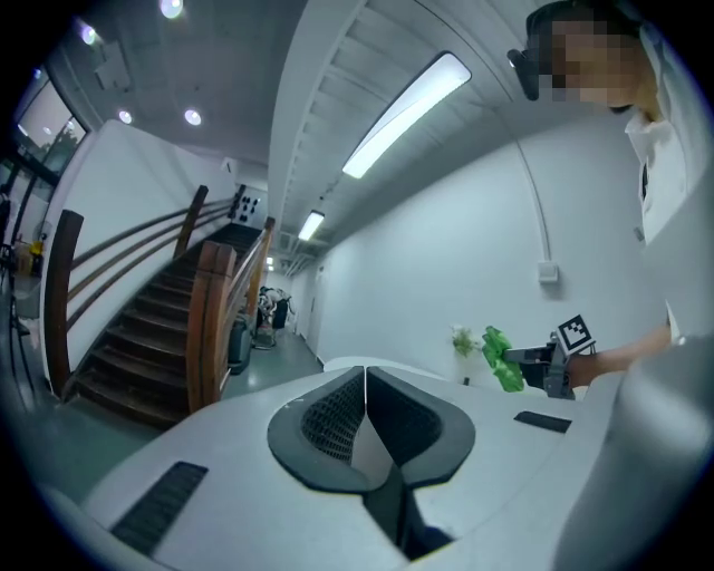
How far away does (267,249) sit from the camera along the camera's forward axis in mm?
2620

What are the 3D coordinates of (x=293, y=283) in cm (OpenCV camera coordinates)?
(-223.0, -4.4, 527.2)

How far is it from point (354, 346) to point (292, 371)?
117.3cm

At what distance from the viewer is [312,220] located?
2.374 m

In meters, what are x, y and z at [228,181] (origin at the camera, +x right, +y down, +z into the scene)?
(-3.127, -2.428, 2.946)

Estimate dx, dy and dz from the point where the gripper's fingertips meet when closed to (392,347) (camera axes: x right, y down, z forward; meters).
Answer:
(0.234, 0.456, 1.211)

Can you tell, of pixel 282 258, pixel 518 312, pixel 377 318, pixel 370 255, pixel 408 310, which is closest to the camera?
pixel 518 312

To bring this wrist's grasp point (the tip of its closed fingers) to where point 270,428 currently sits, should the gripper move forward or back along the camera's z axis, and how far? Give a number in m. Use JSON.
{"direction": "back", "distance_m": 0.064}

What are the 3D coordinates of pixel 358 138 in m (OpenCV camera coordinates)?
(-0.036, -1.386, 1.301)

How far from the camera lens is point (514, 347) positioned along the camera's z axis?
587 mm

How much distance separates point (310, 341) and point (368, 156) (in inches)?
135.73

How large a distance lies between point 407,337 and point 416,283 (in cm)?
40.7

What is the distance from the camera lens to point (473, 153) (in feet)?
2.963

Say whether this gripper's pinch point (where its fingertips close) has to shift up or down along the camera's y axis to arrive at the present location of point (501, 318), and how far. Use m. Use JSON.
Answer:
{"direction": "down", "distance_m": 0.109}

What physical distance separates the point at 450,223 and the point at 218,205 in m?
4.509

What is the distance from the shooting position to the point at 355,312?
1.997 m

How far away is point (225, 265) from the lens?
715mm

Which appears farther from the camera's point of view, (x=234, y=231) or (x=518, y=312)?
(x=234, y=231)

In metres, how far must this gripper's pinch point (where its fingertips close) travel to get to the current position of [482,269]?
0.966

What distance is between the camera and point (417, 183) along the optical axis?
1418 millimetres

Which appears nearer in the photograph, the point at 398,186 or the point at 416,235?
the point at 416,235

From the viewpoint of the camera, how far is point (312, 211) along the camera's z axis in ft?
7.223

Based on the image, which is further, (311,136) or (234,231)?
(234,231)

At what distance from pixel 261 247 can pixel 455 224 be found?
260.8 centimetres

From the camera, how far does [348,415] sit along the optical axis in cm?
8.4

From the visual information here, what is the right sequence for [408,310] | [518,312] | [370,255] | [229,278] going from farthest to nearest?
1. [370,255]
2. [408,310]
3. [229,278]
4. [518,312]

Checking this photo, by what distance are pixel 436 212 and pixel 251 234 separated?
14.669 feet
